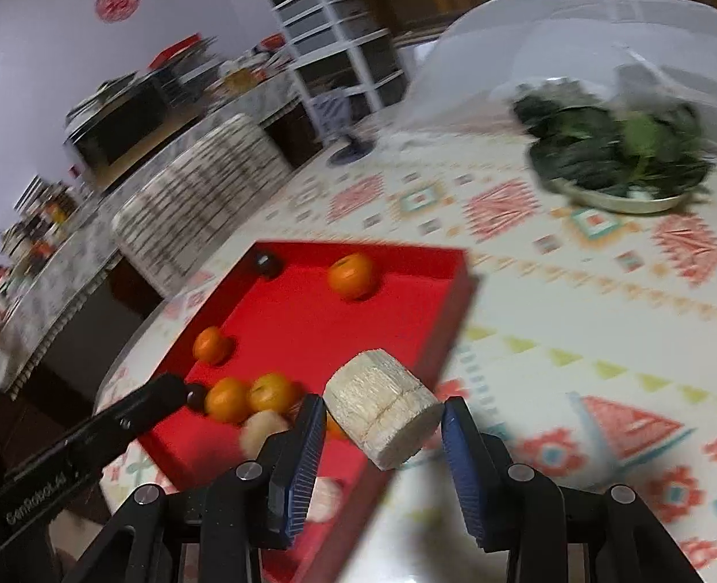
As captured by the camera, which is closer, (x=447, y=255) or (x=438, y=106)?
(x=447, y=255)

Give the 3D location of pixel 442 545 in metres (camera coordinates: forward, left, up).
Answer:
(0.141, -0.041, -0.128)

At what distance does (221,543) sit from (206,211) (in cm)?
70.7

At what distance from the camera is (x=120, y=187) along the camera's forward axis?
97.8cm

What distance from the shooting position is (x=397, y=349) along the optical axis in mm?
239

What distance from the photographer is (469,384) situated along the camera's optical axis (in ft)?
0.661

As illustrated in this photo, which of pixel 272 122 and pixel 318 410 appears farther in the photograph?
pixel 272 122

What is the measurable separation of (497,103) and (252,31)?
1.780 m

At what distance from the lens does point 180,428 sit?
0.874 ft

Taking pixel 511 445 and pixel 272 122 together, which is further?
pixel 272 122

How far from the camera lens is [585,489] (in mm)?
129

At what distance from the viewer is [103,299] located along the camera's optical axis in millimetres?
1305

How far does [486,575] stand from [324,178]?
0.503m

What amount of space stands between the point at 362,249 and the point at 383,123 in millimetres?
414

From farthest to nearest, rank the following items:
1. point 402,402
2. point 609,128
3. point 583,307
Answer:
1. point 609,128
2. point 583,307
3. point 402,402

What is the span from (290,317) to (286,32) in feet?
5.013

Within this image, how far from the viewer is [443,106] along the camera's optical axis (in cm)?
44.0

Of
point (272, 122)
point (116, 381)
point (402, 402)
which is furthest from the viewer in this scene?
point (272, 122)

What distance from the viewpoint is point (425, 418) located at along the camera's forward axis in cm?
10.4

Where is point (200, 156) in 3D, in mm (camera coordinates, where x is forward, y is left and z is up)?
(641, 327, 282)

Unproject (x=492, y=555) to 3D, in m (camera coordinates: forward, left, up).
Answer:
(0.128, -0.064, -0.128)

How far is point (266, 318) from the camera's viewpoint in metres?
0.319

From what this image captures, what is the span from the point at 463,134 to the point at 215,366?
0.423 metres
